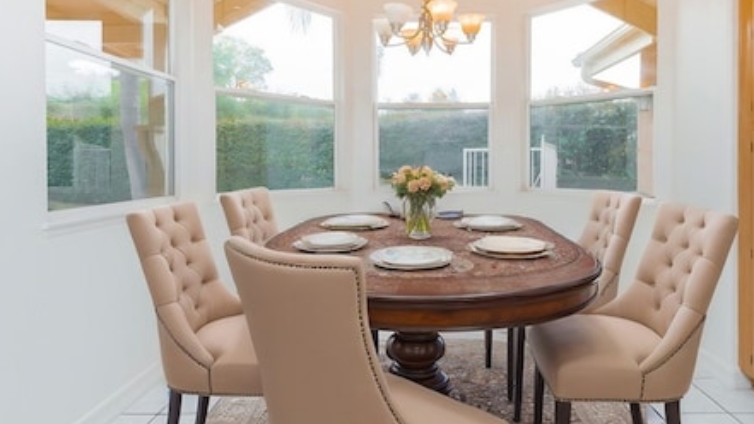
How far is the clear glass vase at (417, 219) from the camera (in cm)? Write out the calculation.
Endpoints: (419, 199), (419, 240)
True size ≈ 17.6 cm
Size in pixels = 240 - 199 = 41 px
Focal length ≈ 510 px
Depth = focal length * true size / size in pixels = 510 * 17.6 / 41 = 218.9 cm
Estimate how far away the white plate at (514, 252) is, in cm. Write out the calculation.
Endpoints: (471, 250), (551, 249)
True size ≈ 28.3 cm
Size in pixels = sqrt((551 - 471)^2 + (250 - 249)^2) = 80 px
Depth = focal length * true size / size in pixels = 510 * 28.3 / 80 = 180.4 cm
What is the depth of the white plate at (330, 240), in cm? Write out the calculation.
Endpoints: (295, 242), (367, 242)
True size ≈ 27.8 cm
Size in pixels = 367 - 295 = 72 px
Depth = focal length * true size / size in pixels = 510 * 27.8 / 72 = 196.9 cm
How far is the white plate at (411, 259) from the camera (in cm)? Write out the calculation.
Endpoints: (369, 257), (452, 257)
True size ≈ 27.3 cm
Size in pixels = 452 - 369 = 83 px
Depth = focal length * true size / size in pixels = 510 * 27.3 / 83 = 167.7 cm
